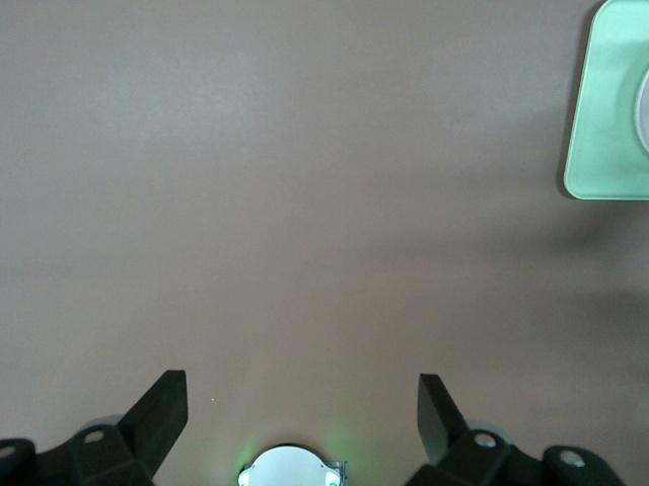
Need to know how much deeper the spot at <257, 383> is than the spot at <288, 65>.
Approximately 13.2 centimetres.
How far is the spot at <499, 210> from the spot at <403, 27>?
Approximately 29.2 centimetres.
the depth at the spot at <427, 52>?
Approximately 53.0 centimetres.
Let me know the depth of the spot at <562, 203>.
Approximately 58.2 centimetres.
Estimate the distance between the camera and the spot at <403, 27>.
Approximately 52.2 centimetres.
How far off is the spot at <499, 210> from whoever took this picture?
Approximately 58.6 centimetres.
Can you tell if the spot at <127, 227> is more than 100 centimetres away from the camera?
No.
